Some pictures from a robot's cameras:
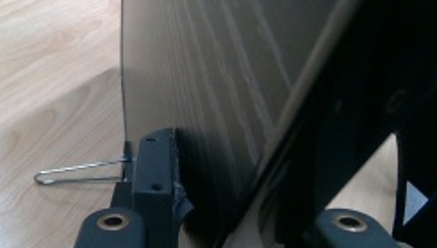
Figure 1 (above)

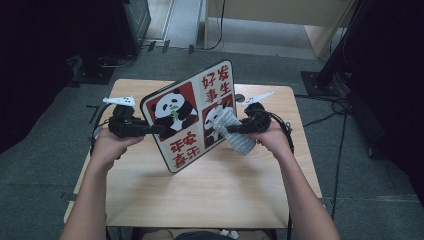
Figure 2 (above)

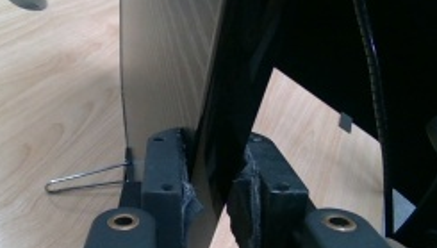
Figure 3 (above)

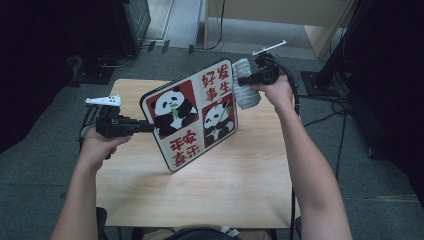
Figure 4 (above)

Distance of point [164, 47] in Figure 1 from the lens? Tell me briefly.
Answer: Looks like 0.163 m.
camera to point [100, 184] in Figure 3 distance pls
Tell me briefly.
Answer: It's roughly 0.322 m from the lens.
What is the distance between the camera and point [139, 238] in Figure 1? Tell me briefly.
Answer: 0.070 m or so.
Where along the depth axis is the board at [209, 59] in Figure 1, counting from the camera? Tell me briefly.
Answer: Approximately 0.089 m.
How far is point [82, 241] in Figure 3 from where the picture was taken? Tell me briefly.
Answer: About 0.274 m.
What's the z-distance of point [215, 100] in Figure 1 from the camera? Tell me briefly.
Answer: Roughly 0.084 m.
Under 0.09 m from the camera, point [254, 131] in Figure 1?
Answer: yes
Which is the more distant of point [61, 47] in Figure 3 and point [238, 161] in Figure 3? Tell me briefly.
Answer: Farther: point [61, 47] in Figure 3
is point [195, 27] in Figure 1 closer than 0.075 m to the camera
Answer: no
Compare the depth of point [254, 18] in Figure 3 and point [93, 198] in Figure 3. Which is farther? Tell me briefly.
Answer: Point [93, 198] in Figure 3 sits farther back.
